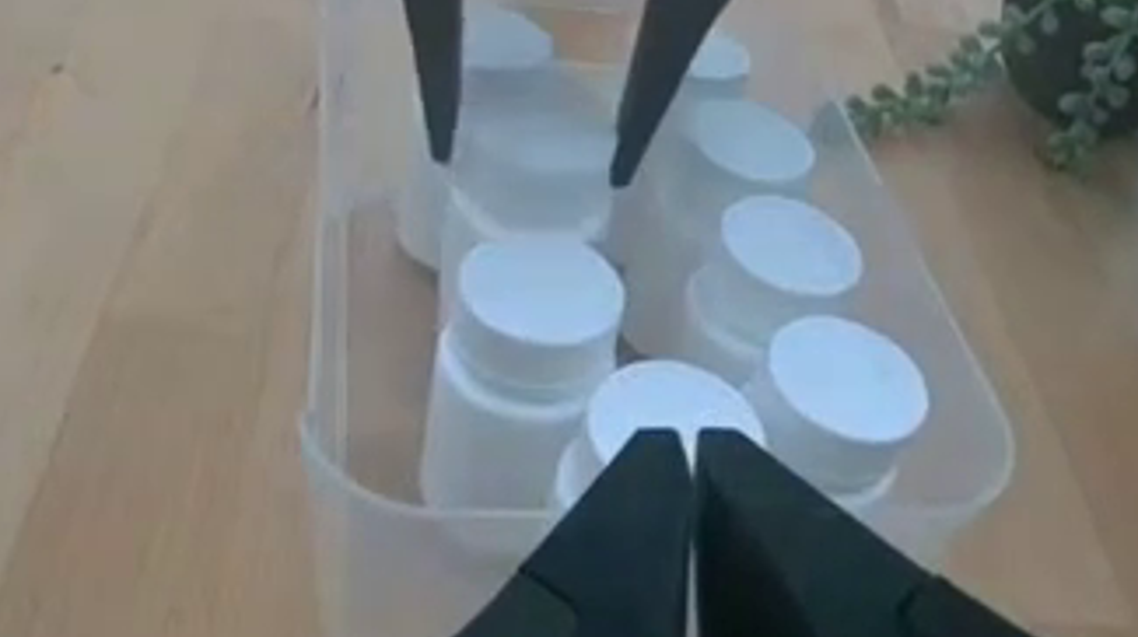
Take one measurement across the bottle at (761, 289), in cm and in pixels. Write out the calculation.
Physical size ≈ 2.9 cm
Opposite edges: (704, 260), (810, 314)
Size in pixels = sqrt((810 - 704)^2 + (314 - 260)^2) = 119 px
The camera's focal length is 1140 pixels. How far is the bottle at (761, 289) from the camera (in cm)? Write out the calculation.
Depth = focal length * physical size / size in pixels = 1140 * 2.9 / 119 = 27.8 cm
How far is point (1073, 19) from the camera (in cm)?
44.4
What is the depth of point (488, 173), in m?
0.270
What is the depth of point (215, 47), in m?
0.411
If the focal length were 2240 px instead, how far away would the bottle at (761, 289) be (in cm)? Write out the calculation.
Depth = focal length * physical size / size in pixels = 2240 * 2.9 / 119 = 54.6 cm
